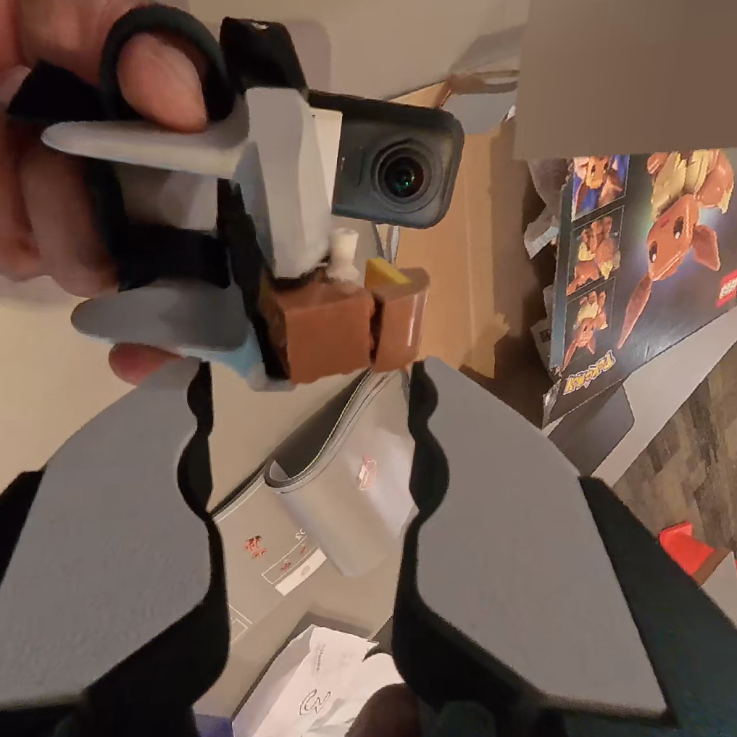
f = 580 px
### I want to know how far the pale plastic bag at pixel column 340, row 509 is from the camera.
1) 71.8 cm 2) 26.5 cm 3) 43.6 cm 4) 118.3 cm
3)

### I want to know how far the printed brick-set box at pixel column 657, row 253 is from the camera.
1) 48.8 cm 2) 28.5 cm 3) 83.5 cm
1)

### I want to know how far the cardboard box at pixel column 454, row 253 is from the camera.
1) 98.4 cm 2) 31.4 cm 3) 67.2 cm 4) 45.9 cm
4)

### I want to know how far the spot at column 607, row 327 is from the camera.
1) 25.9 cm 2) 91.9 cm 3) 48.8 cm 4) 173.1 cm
3)

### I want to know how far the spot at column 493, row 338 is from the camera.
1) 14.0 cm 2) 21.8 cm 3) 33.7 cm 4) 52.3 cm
4)

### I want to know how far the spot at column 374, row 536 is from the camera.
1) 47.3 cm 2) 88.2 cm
1)

